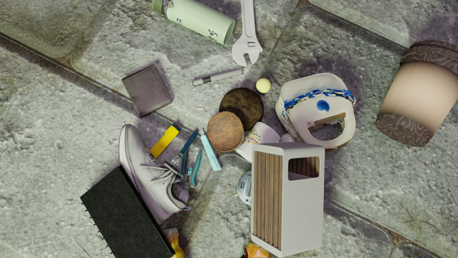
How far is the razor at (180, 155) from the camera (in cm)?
82.1
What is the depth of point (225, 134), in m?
0.834
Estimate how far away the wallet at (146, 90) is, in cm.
88.6
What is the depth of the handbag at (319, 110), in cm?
82.5
